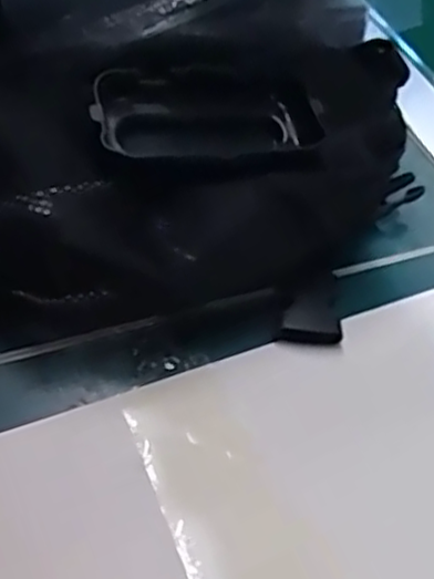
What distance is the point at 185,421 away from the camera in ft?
1.079

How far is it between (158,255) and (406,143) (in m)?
0.165

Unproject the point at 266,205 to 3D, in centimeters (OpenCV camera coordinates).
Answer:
(2.3, -3.9, 36.6)

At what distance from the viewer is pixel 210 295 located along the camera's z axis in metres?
0.370

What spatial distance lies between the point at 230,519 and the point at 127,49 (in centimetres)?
24.4

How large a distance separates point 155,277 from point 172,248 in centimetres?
1.5

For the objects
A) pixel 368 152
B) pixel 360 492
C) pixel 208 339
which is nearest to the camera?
pixel 360 492

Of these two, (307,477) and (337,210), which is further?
(337,210)

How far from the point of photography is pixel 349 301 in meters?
0.381

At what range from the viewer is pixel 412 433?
0.335 metres

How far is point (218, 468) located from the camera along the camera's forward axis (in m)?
0.321

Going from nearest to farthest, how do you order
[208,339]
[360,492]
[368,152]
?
[360,492], [208,339], [368,152]

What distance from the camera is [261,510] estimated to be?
31.4cm

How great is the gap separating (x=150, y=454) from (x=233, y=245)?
4.17 inches

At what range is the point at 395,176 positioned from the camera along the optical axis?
0.425 m

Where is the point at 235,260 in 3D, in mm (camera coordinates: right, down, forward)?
(9, -14, 368)

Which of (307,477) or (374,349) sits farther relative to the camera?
(374,349)

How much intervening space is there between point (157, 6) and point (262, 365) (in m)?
0.199

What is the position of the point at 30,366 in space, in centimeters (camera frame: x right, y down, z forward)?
(-8.2, 3.4, 34.0)

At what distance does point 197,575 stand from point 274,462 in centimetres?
5.8

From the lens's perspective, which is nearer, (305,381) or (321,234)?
(305,381)

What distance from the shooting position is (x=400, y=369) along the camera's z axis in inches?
13.90

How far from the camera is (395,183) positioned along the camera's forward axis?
0.422m
